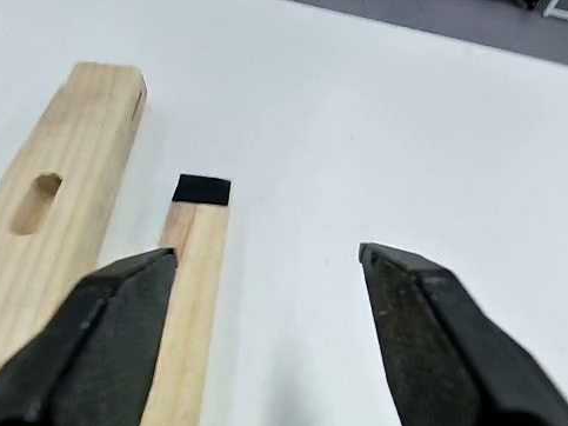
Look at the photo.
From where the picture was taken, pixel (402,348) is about 74 mm away.
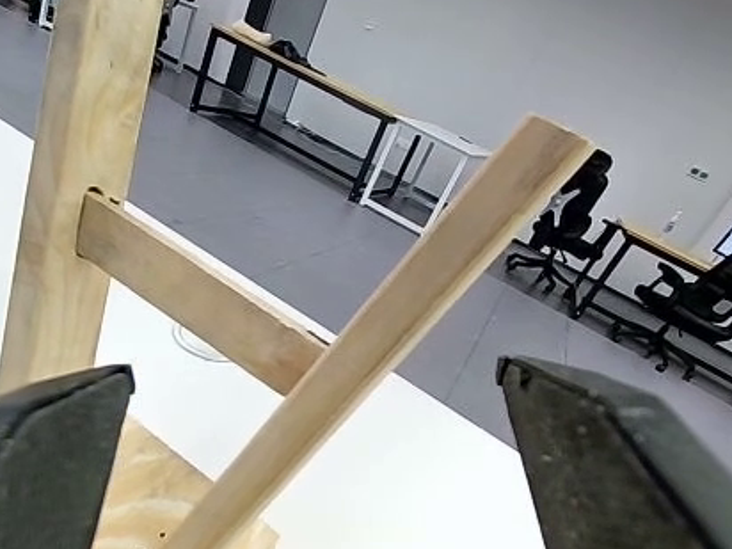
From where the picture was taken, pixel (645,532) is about 60 mm away.
